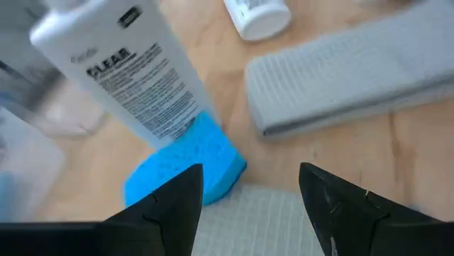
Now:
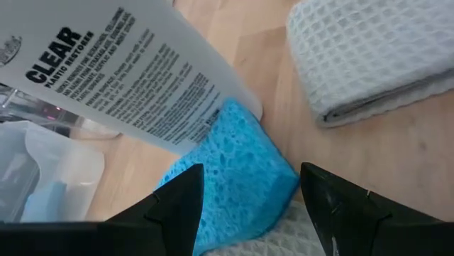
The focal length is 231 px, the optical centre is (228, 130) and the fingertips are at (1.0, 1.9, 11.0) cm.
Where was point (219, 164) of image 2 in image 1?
[191, 155]
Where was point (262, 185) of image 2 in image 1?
[221, 168]
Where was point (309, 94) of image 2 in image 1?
[255, 115]
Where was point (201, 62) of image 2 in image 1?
[191, 83]
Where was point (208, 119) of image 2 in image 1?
[186, 123]
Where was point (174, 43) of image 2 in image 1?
[179, 68]
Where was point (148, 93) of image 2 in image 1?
[154, 97]
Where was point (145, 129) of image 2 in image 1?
[142, 122]
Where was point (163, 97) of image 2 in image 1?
[162, 101]
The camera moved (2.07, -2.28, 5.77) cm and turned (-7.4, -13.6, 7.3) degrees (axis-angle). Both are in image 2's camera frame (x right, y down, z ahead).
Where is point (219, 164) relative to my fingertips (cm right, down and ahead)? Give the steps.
Match in image 1: (191, 155)
Lens distortion: small
Corrected for the turn = (191, 155) rotated by (7.4, 13.6, -7.3) degrees = (248, 126)
Disparity in y = 126 − 164 = -38 px
Pixels from centre = 126 − 130 = -4 px
Depth = (focal length × move down − pixels from centre × move ahead) / disparity = (231 × (-2.28) − (-4) × 5.77) / (-38) = (-526.68 − (-23.08)) / (-38) = -503.6 / (-38) = 13.3 cm
Right of the camera = (x − centre x) × depth / focal length = (219 − 228) × 13.3 / 231 = -0.5 cm
Down from the camera = (y − centre y) × depth / focal length = (164 − 130) × 13.3 / 231 = 2.0 cm
From the fingertips = (right, down, depth) − fingertips = (-0.5, 2.0, 13.3) − (1.0, 1.9, 11.0) = (-1.5, 0.1, 2.3) cm
If I closed now, would that point be between the fingertips? no
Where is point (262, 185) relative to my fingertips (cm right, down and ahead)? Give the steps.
Match in image 1: (221, 168)
Lens distortion: small
Corrected for the turn = (221, 168) rotated by (7.4, 13.6, -7.3) degrees = (279, 135)
Disparity in y = 135 − 185 = -50 px
Pixels from centre = 135 − 130 = 5 px
Depth = (focal length × move down − pixels from centre × move ahead) / disparity = (231 × (-2.28) − 5 × 5.77) / (-50) = (-526.68 − 28.85) / (-50) = -555.53 / (-50) = 11.1 cm
Right of the camera = (x − centre x) × depth / focal length = (262 − 228) × 11.1 / 231 = 1.6 cm
Down from the camera = (y − centre y) × depth / focal length = (185 − 130) × 11.1 / 231 = 2.6 cm
From the fingertips = (right, down, depth) − fingertips = (1.6, 2.6, 11.1) − (1.0, 1.9, 11.0) = (0.6, 0.7, 0.1) cm
If I closed now, would that point be between the fingertips? yes
